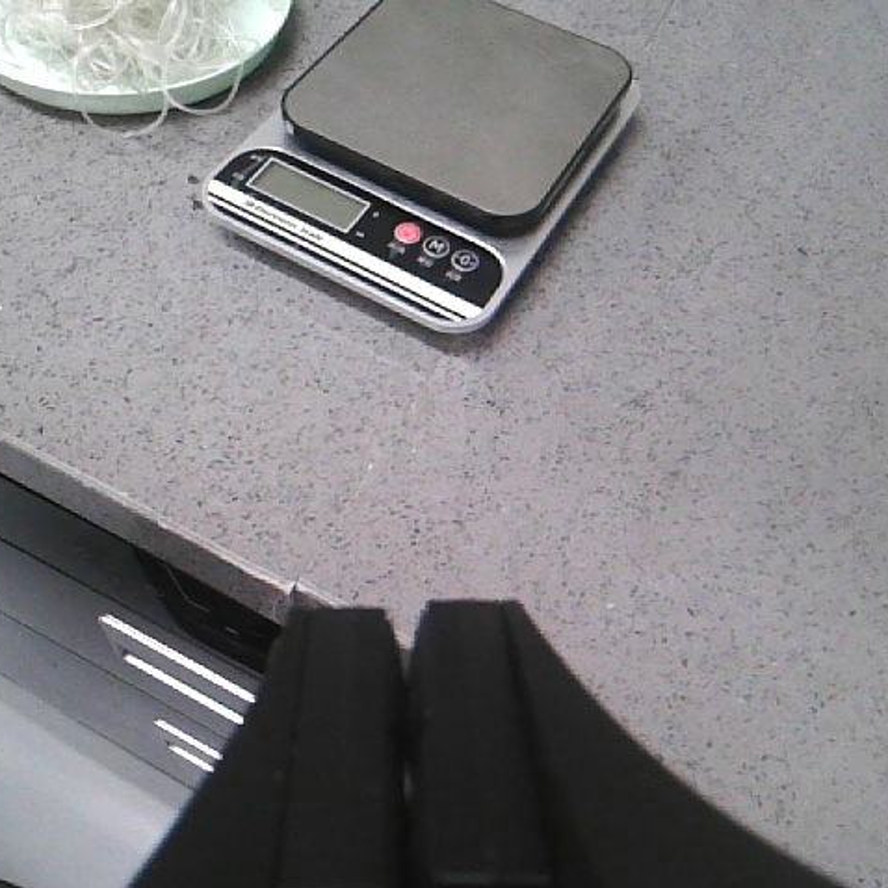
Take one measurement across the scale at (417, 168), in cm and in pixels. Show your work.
Physical span ~ 14.1 cm
Edge pixels: (313, 65), (553, 229)
Span in the image = sqrt((553 - 313)**2 + (229 - 65)**2) = 291 px
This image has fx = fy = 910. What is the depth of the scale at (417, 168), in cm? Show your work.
Distance from the camera = focal length * physical span / span in the image = 910 * 14.1 / 291 = 44.1 cm
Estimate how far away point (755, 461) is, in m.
0.380
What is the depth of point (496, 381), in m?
0.394
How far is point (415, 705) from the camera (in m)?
0.092
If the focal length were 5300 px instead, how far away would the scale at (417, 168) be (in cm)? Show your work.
Distance from the camera = focal length * physical span / span in the image = 5300 * 14.1 / 291 = 256.8 cm
